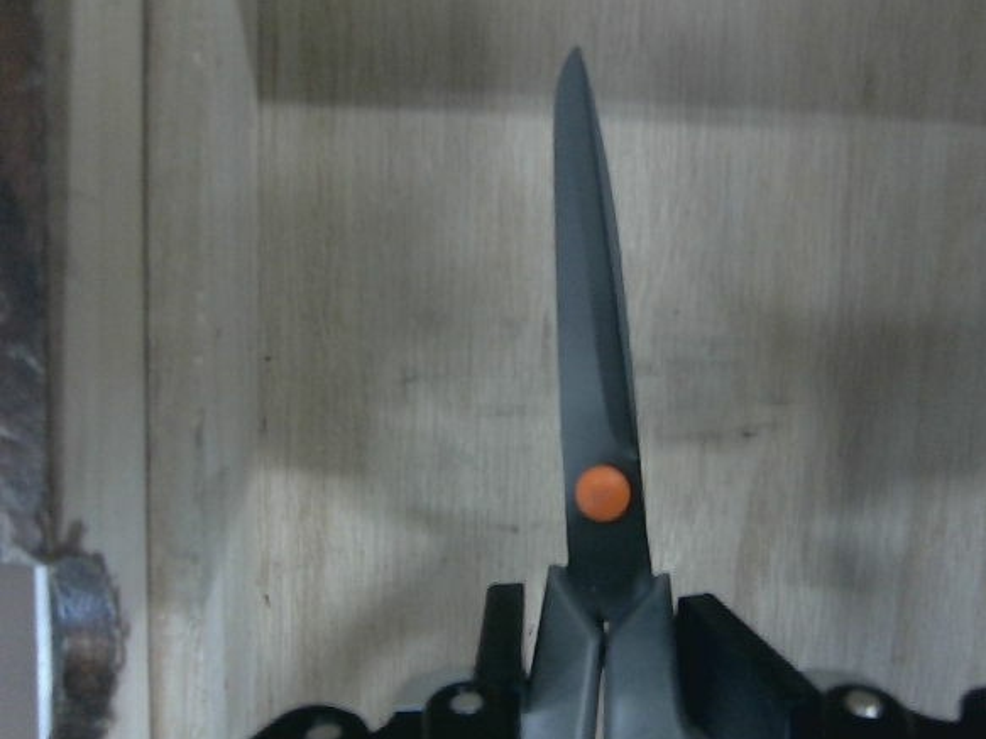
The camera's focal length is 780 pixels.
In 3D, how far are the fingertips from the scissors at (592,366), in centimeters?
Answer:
5.8
